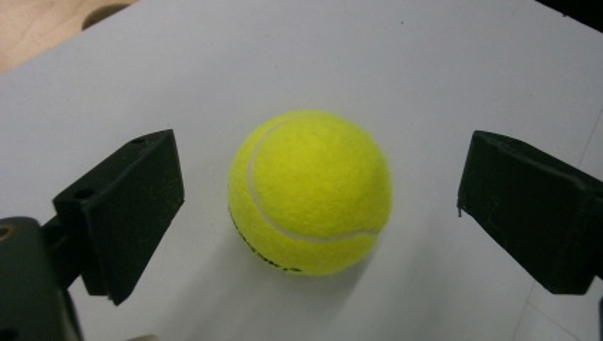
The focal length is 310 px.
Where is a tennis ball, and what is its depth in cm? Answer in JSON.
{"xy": [310, 182], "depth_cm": 9.8}
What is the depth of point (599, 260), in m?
0.062
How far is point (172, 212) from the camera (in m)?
0.088
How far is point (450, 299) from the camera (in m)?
0.147
